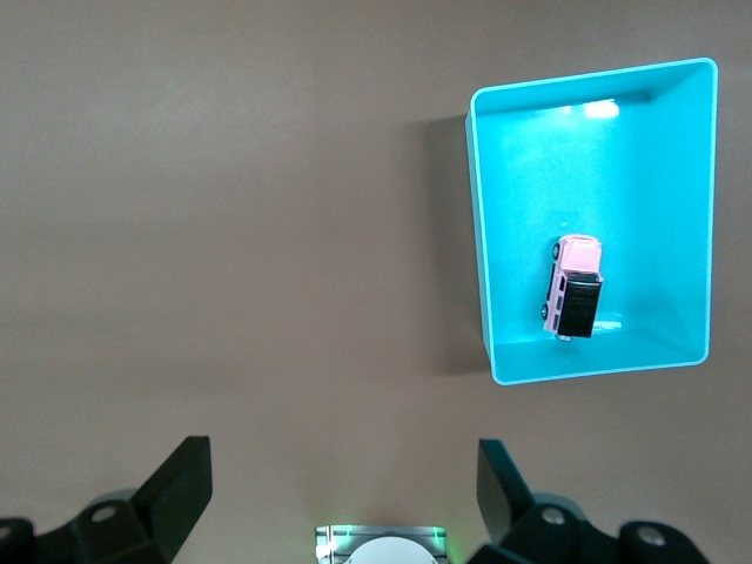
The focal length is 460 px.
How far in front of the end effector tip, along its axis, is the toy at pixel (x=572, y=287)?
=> Approx. 37.7 centimetres.
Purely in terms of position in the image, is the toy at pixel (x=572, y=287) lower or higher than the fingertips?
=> The toy at pixel (x=572, y=287) is higher in the image.
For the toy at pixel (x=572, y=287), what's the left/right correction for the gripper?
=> That's 24.4 centimetres right.
